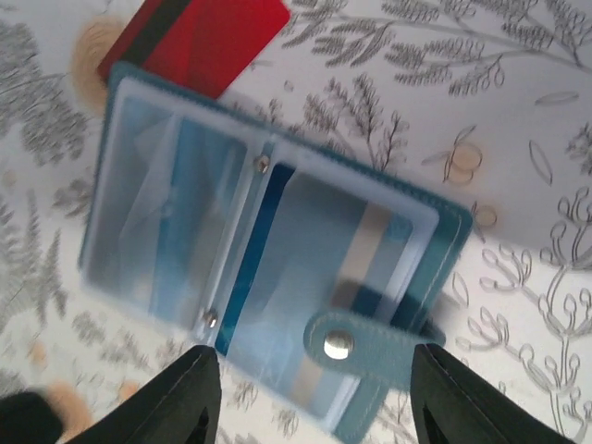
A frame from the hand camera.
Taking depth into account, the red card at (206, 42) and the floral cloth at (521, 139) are 4.8 inches apart.
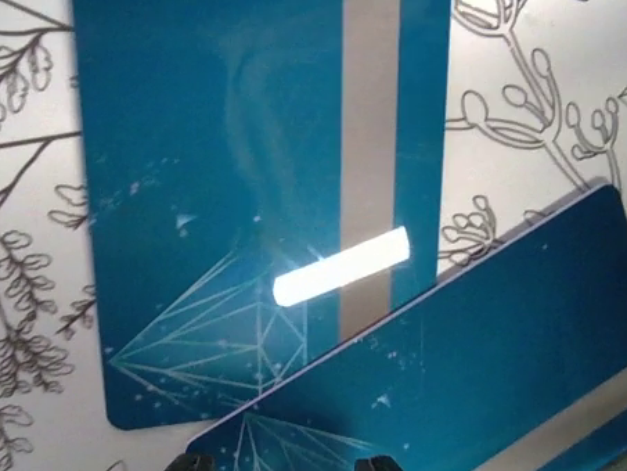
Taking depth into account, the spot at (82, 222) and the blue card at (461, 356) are 2.6 inches apart.
